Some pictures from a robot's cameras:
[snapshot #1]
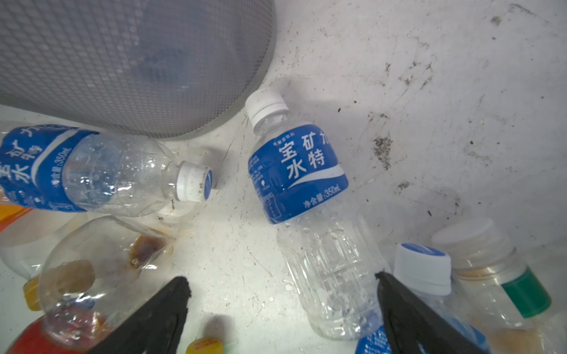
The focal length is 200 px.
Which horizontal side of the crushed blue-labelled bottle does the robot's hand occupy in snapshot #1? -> Right.
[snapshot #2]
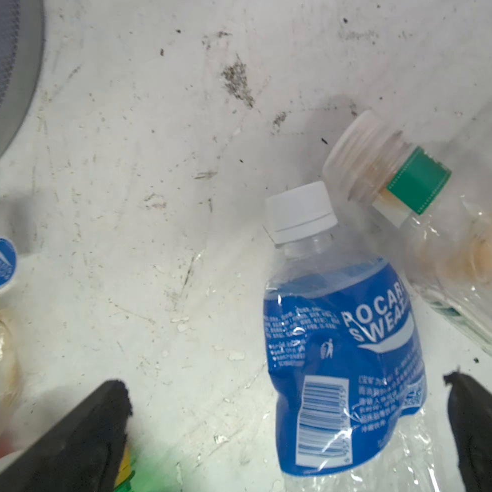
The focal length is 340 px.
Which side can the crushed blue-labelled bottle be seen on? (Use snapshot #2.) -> Right.
